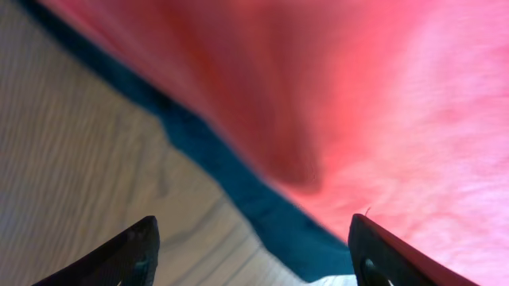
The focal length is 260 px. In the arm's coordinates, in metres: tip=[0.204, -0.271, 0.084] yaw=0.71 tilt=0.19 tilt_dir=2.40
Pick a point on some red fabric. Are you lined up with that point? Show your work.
Red fabric: at (347, 125)
Spot straight below the gripper: (253, 195)
Offset right in the image ≈ 0.040 m
Offset up in the image ≈ 0.037 m
Image right, in the arm's axes = (cos(yaw), sin(yaw)) = (cos(0.71), sin(0.71)) = (0.758, 0.652)
Image up, in the arm's axes = (-sin(yaw), cos(yaw)) = (-0.652, 0.758)
Move = offset right * image right + offset up * image up = 0.040 * (0.758, 0.652) + 0.037 * (-0.652, 0.758) = (0.006, 0.054) m
New position = tip + move = (0.204, -0.271) + (0.006, 0.054) = (0.210, -0.217) m
Distance to move = sqrt(0.006^2 + 0.054^2) = 0.054 m
Lined up (within 0.02 m)? 0.054 >= 0.02, so no
